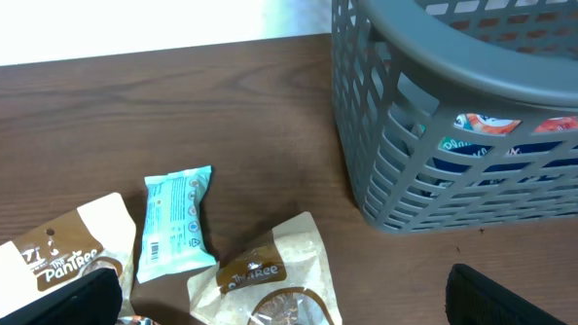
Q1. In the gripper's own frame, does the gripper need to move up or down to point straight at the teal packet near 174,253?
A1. In the gripper frame, pointing straight at the teal packet near 174,253 requires the gripper to move down.

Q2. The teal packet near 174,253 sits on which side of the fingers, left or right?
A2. For alignment with the teal packet, the direction of travel is left.

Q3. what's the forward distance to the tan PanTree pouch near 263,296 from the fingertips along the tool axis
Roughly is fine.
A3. In the gripper's forward direction, the gap from the tips to the tan PanTree pouch near 263,296 measures 14 cm.

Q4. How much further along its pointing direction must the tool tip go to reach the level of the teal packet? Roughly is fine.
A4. The along-axis distance from the fingertips to the teal packet works out to 19 cm.

